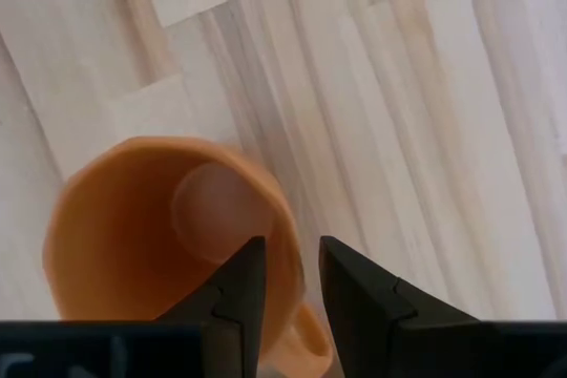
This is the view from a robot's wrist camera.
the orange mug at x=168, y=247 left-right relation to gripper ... left
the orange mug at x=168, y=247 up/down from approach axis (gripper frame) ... down: 4.1 centimetres
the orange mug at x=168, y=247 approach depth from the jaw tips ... 7.2 centimetres
